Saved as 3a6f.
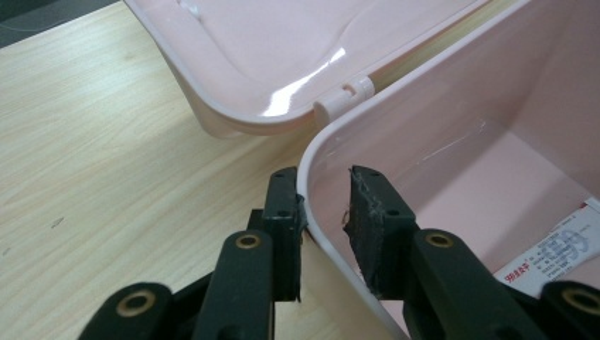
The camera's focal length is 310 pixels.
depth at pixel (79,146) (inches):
9.3
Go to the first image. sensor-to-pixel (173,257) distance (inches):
7.9
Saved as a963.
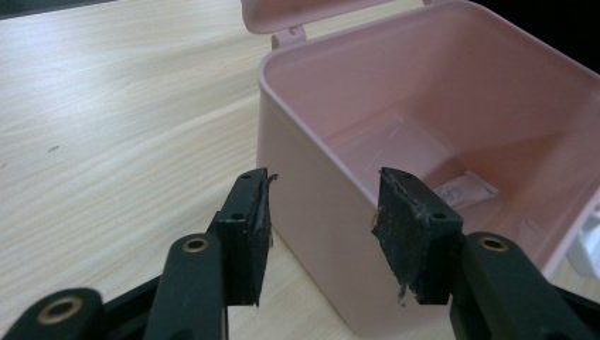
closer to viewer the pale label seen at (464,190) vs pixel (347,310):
pixel (347,310)
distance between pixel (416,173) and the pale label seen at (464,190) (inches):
1.8
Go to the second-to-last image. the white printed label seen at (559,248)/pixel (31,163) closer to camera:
white printed label seen at (559,248)
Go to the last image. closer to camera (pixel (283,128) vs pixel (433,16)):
pixel (283,128)
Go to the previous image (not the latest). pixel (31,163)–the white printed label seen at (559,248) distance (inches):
14.6
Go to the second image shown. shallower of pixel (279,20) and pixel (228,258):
pixel (228,258)
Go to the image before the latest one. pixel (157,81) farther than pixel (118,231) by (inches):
2.4
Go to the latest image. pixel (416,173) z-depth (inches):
11.6
